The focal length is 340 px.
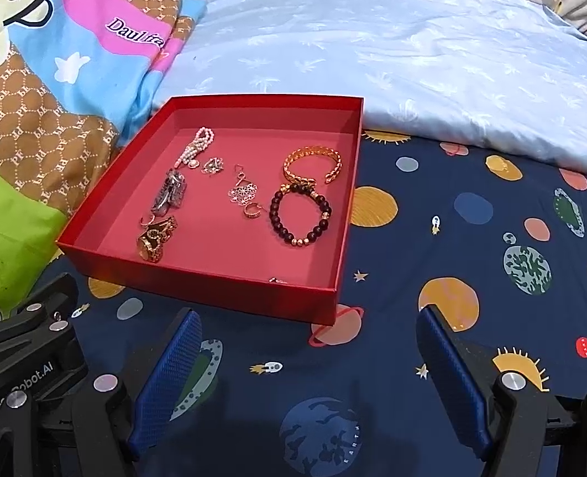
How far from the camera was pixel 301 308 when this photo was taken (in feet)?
0.728

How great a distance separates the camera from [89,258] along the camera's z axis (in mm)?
245

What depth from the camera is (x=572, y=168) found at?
32.3cm

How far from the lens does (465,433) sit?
6.8 cm

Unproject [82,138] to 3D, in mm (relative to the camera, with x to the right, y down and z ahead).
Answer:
(-257, -118, 346)

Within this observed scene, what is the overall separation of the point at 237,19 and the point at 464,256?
640 millimetres

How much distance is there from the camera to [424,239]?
279 mm

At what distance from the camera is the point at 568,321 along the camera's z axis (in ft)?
0.691

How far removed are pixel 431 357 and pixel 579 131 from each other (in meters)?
0.451

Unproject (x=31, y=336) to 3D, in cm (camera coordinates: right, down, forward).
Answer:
(-8.7, 3.3, 8.6)

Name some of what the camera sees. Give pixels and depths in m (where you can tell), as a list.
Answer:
- gold bangle (313, 163)
- dark bead bracelet (302, 216)
- pale blue duvet (418, 58): 0.439 m
- pearl strand (197, 147)
- shallow red tray (208, 282): 0.222 m
- gold watch (155, 241): 0.285 m

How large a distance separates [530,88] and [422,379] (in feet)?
1.546

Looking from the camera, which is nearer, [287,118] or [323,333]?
[323,333]

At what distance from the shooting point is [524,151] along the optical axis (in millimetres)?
331

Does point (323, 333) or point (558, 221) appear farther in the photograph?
point (558, 221)

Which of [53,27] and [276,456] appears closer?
[276,456]

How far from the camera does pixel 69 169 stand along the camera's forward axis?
32.7 centimetres

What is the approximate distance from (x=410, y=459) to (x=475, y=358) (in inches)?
5.57
